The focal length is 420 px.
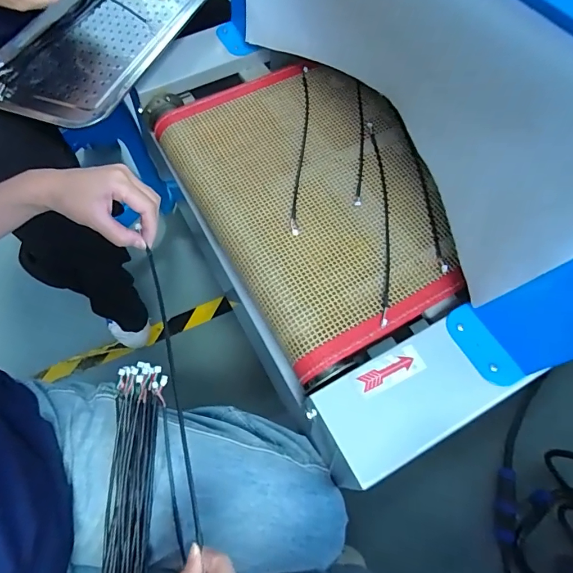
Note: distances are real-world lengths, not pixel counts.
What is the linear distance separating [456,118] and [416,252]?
151 mm

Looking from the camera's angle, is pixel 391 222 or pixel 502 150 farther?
pixel 391 222

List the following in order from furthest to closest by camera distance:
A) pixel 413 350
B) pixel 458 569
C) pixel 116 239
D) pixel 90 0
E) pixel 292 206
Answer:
pixel 458 569 > pixel 90 0 > pixel 292 206 > pixel 413 350 > pixel 116 239

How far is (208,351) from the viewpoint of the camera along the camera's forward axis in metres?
1.002

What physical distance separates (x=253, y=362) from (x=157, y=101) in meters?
0.618

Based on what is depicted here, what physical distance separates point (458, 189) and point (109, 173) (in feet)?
1.131

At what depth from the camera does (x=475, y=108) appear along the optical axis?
380 mm

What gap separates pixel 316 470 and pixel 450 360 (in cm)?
17.8

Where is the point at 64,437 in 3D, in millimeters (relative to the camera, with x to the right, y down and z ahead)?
(-228, 151, 431)

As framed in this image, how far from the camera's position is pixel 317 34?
489 millimetres

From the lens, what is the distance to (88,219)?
1.168ft

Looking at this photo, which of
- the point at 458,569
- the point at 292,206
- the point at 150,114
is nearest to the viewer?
the point at 292,206

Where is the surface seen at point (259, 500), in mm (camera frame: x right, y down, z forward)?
(-30, 201, 435)

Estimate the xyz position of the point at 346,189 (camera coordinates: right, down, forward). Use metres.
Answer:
(0.071, -0.121, 0.514)

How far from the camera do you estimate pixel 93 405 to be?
1.524 ft

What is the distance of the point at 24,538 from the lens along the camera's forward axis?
30.4 cm

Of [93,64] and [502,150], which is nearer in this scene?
[502,150]

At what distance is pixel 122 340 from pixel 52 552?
68.1 cm

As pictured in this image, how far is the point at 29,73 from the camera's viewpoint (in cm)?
58.6

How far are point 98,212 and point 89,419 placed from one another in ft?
0.766

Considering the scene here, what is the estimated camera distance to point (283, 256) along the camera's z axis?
48.1 centimetres

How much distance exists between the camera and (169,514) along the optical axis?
0.429 m

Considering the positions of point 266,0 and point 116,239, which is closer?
point 116,239
